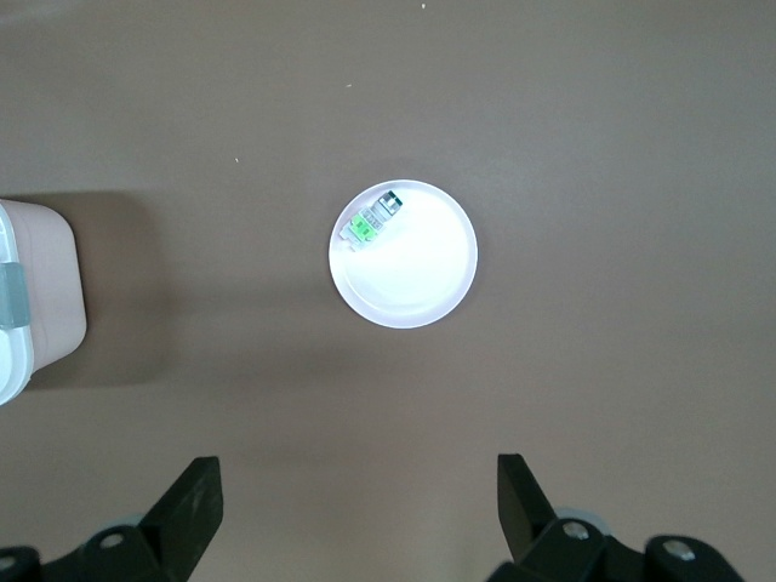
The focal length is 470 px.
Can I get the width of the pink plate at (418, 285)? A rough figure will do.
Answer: For the pink plate at (418, 285), the width is 19 centimetres.
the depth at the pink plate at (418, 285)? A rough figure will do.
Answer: Measured from the camera, the pink plate at (418, 285) is 60 centimetres away.
